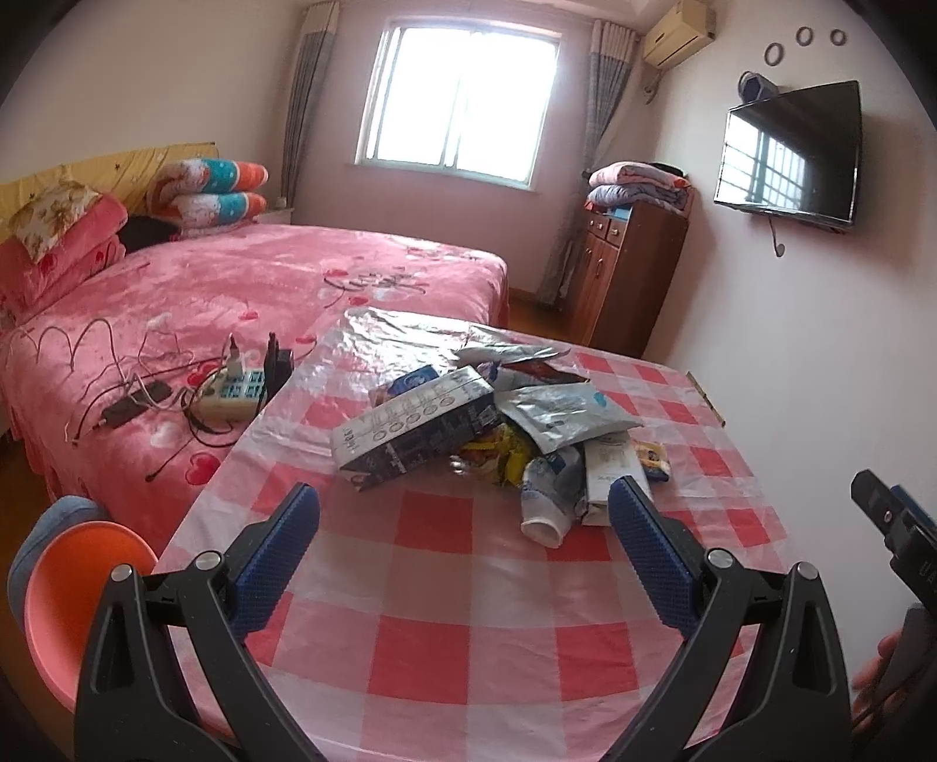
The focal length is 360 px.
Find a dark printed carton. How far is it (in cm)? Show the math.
Position in the image: (416, 431)
Edges: (336, 463), (493, 393)
Span in the image = √((493 - 336)² + (463 - 393)²) = 172 px
Actual span ≈ 13.0 cm
Depth = focal length × actual span / span in the image = 360 × 13.0 / 172 = 27.2 cm
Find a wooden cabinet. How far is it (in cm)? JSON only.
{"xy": [630, 270], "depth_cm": 150.6}
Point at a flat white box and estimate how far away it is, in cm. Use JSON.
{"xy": [612, 462], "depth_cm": 29.0}
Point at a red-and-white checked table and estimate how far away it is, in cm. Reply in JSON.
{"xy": [444, 651], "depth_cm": 17.0}
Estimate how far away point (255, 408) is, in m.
0.437
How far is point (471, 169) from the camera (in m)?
2.410
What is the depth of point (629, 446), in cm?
31.3
